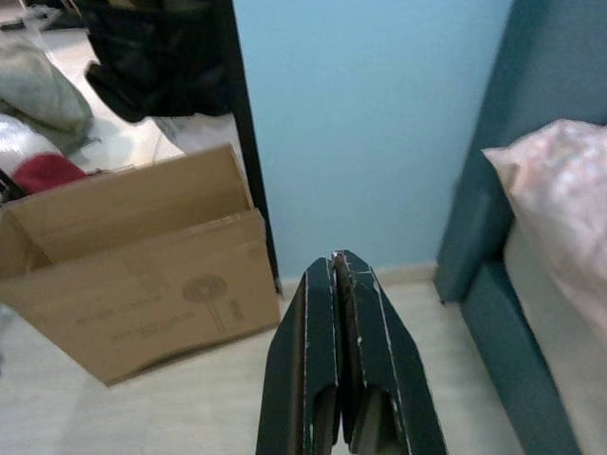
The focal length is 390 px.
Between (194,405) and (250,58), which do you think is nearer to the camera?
(250,58)

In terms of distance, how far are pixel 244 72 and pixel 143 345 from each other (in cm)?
56.6

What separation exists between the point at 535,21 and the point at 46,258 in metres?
0.906

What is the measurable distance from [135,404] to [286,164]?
0.609 metres

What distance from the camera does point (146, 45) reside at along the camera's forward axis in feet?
2.694

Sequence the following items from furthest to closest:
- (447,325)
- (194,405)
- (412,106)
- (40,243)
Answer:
1. (447,325)
2. (194,405)
3. (40,243)
4. (412,106)

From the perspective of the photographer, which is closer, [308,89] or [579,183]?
[579,183]

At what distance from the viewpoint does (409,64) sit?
1.955ft

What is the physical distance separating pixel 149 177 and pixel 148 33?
1.045ft

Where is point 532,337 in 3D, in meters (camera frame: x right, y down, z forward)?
(0.389, 0.194, 0.667)

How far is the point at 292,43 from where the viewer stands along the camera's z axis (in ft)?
1.844

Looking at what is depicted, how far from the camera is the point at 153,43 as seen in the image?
811mm

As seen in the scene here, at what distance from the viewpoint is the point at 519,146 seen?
0.579 meters

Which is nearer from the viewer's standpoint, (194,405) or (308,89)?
(308,89)

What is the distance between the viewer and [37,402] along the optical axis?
2.759 ft

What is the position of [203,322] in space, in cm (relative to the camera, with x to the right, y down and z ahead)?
(-21.5, 20.0, 79.8)

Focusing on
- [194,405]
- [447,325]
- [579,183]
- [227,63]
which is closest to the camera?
[579,183]

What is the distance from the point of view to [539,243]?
0.555m

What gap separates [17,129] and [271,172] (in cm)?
97.7

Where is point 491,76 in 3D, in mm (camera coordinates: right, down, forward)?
(292, -238, 612)

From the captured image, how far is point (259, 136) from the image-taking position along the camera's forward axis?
66.5cm

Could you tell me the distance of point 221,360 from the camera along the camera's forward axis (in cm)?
88.2

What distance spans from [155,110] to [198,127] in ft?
0.338
